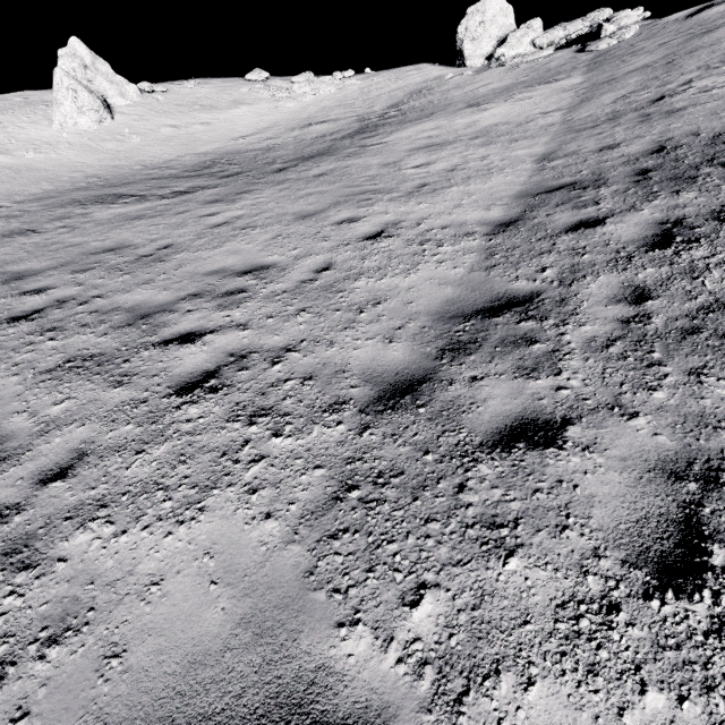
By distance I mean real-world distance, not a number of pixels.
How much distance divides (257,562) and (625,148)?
990 centimetres

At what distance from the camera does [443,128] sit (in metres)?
12.6

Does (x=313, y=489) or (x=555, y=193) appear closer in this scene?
(x=313, y=489)

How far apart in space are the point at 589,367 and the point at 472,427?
1268mm

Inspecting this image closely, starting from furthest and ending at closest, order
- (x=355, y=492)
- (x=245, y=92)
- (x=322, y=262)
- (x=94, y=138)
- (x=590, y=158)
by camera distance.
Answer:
(x=245, y=92) > (x=94, y=138) > (x=590, y=158) > (x=322, y=262) > (x=355, y=492)

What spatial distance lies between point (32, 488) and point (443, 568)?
11.1 ft

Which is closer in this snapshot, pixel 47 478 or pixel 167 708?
pixel 167 708

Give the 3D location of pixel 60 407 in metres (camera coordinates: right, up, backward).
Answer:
(-3.21, -0.48, -3.85)

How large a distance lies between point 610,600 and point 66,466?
414 cm

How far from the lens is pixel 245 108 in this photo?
22297 mm

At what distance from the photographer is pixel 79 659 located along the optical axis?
2.06m

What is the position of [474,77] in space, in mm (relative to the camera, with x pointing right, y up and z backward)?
(5632, 14380, -18297)

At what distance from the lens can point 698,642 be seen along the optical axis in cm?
173

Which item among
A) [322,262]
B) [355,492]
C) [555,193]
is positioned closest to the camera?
[355,492]

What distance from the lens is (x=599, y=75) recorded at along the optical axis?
12.4m

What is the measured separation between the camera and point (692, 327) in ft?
11.1

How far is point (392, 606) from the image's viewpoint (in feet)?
6.66

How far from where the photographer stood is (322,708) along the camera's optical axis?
1765 mm

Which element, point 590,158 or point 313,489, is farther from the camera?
point 590,158

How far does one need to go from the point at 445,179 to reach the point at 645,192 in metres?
4.07

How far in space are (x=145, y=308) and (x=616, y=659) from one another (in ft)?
20.6

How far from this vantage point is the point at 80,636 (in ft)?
7.06

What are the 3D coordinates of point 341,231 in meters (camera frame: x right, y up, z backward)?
(-0.40, 2.48, -6.88)
